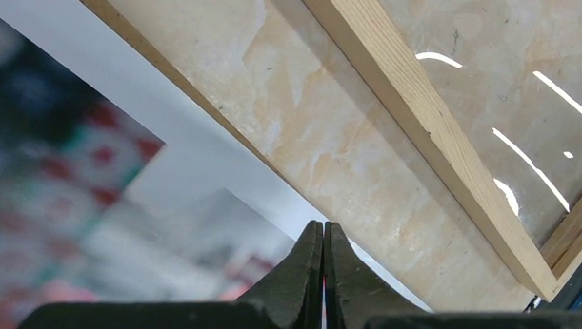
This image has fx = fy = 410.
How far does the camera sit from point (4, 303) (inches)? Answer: 5.5 in.
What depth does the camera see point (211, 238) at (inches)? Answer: 6.4 in.
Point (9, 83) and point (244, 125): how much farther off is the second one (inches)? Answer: 1.5 in.
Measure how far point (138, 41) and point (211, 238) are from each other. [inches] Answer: 3.0 in.
